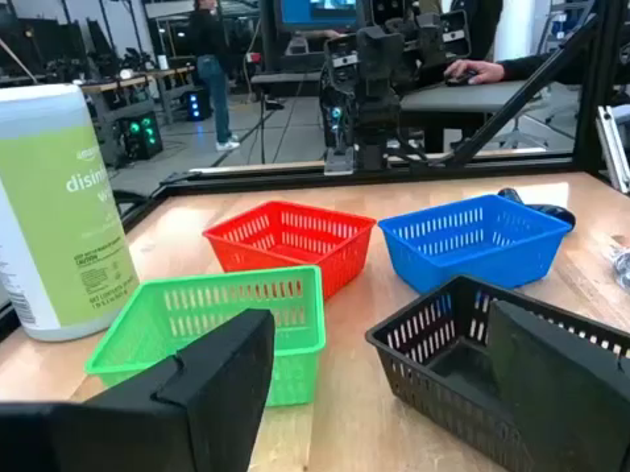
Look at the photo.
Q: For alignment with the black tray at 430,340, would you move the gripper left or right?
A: Right
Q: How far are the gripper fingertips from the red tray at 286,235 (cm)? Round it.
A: 44 cm
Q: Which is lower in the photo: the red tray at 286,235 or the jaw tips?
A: The jaw tips
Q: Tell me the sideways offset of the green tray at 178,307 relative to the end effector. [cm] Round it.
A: Left: 15 cm
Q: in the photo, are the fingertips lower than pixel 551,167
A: Yes
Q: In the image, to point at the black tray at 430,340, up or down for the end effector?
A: Down
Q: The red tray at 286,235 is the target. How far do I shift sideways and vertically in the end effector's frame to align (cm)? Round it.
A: Left: 8 cm, then down: 12 cm
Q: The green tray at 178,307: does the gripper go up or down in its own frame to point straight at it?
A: Down
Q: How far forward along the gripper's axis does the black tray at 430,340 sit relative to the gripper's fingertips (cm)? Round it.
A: 19 cm
